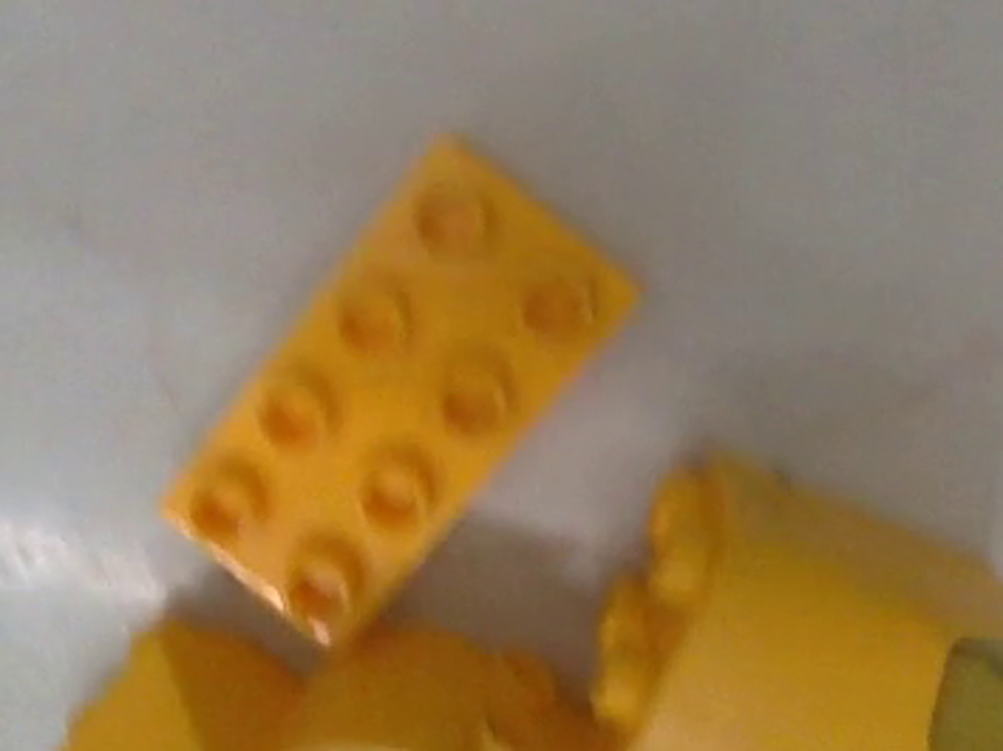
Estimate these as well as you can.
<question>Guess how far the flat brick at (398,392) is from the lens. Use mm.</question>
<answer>140 mm</answer>
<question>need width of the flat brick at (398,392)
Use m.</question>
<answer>0.031 m</answer>
